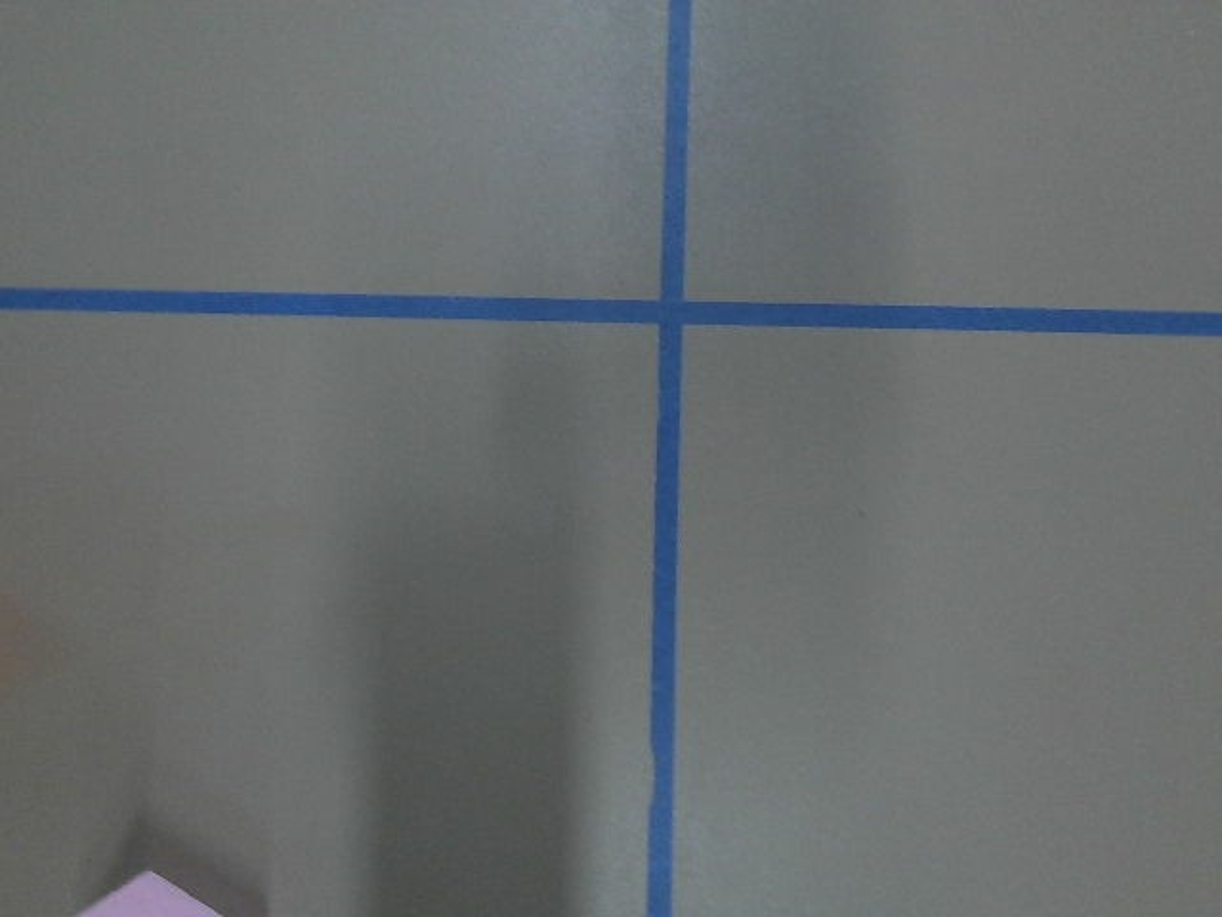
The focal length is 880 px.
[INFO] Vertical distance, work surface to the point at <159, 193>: 0 millimetres
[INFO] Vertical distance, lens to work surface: 379 millimetres
